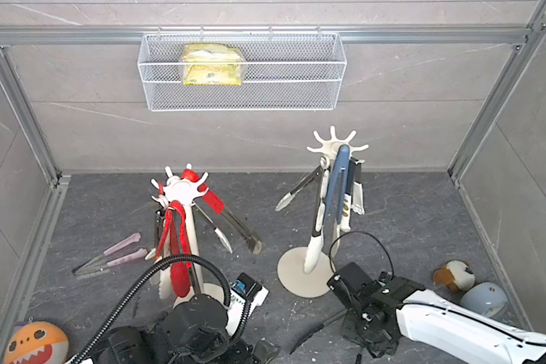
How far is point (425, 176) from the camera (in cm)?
123.3
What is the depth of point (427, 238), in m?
1.086
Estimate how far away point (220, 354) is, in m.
0.536
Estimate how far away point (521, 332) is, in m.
0.497
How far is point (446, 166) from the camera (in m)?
1.276
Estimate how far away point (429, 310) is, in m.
0.577
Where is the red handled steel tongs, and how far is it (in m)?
(219, 207), 0.750 m
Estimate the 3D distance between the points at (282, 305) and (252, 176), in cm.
41.8
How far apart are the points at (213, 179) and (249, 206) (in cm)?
14.2
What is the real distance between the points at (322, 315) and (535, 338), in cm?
49.8
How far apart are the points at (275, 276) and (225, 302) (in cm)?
43.6
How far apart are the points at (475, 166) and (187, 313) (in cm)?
106.3
